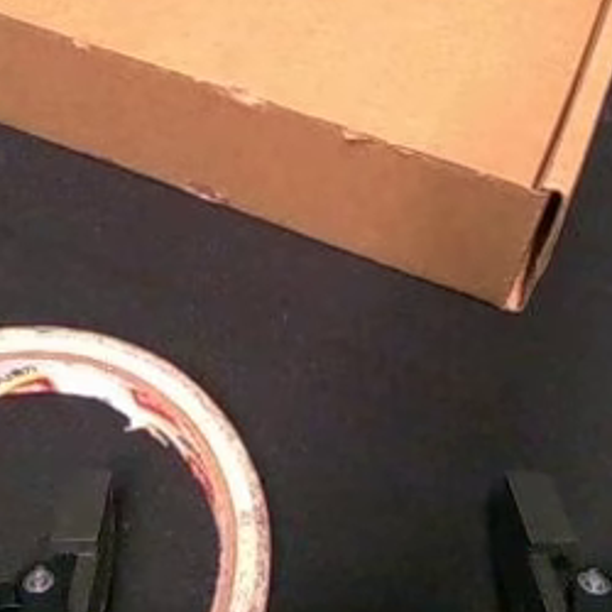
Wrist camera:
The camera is 17.6 cm above the table.
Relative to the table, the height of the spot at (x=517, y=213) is 3.1 cm.
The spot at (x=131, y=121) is 1.8 cm above the table.
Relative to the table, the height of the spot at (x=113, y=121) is 1.5 cm.
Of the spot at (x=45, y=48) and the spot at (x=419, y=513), the spot at (x=419, y=513) is lower.
